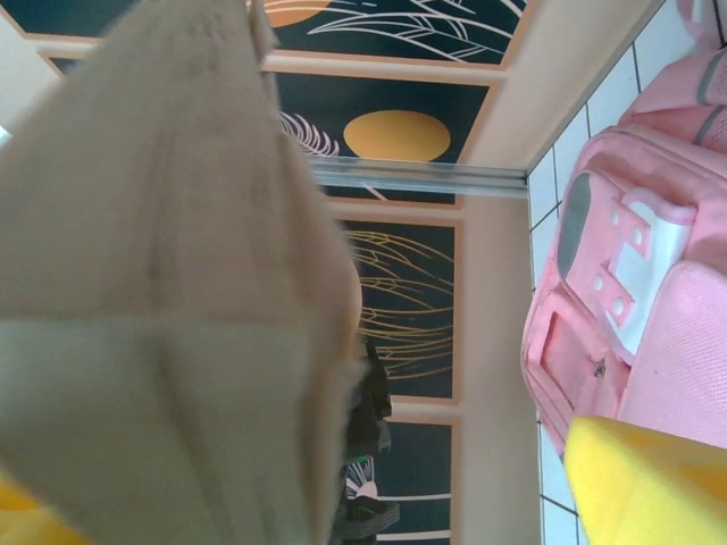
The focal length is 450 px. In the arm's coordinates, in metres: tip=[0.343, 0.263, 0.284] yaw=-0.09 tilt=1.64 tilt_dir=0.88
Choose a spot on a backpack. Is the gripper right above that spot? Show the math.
Backpack: pixel (625, 335)
Going straight down, the gripper lands: right of the image
Offset right in the image ≈ 0.043 m, after correcting for the viewing angle (in raw pixels, the point is left of the landing spot)
Offset up in the image ≈ 0.245 m
Image right, in the arm's axes = (cos(yaw), sin(yaw)) = (cos(-0.09), sin(-0.09)) = (0.996, -0.090)
Image up, in the arm's axes = (-sin(yaw), cos(yaw)) = (0.090, 0.996)
Move = offset right · image right + offset up · image up = 0.043 · (0.996, -0.090) + 0.245 · (0.090, 0.996) = (0.065, 0.240) m
New position = tip + move = (0.343, 0.263) + (0.065, 0.240) = (0.408, 0.503) m
Distance to move = √(0.065² + 0.240²) = 0.249 m
Lined up (within 0.02 m)? 0.249 ≥ 0.02, so no
